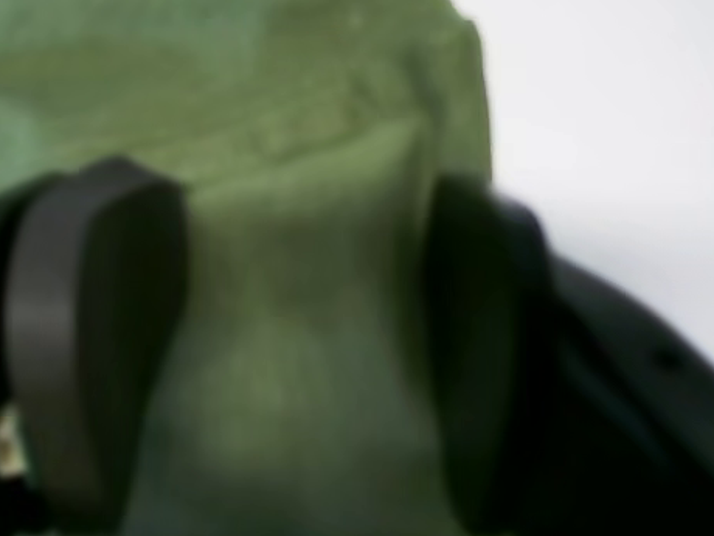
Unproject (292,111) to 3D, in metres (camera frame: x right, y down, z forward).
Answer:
(-0.010, -0.024, 0.128)

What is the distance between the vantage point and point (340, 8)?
13.2 cm

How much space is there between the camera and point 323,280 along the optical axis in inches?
4.87

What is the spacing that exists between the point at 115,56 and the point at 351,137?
4.1 centimetres

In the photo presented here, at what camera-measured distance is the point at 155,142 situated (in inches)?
5.13

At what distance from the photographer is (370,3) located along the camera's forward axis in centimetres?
13.4

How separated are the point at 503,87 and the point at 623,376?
76 millimetres

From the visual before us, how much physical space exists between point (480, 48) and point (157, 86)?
5.2 centimetres

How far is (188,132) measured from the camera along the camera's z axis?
130 mm

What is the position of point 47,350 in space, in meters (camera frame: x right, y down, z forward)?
(-0.029, 0.008, 0.078)

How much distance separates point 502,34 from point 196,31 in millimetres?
50

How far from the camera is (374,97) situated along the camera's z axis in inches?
5.04

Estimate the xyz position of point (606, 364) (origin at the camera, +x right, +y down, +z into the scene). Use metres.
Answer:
(0.023, 0.009, 0.081)

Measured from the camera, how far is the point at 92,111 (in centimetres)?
13.3

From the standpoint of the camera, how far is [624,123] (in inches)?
5.55

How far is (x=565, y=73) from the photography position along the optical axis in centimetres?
14.3
